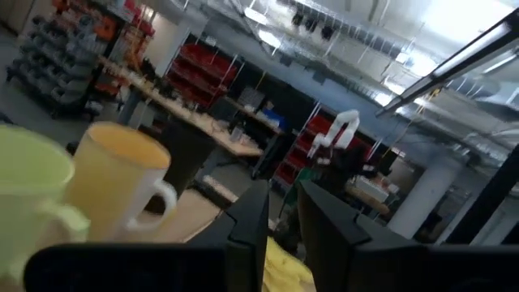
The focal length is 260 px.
How far in front of the tool tip does the pale handle at (x=165, y=190) sit along the tool axis, ignoring sideways offset?
1) 144 mm
2) 69 mm

1

Which way should I jog the tool to line it up with the pale handle at (x=165, y=190), left or right?
1) left
2) right

1

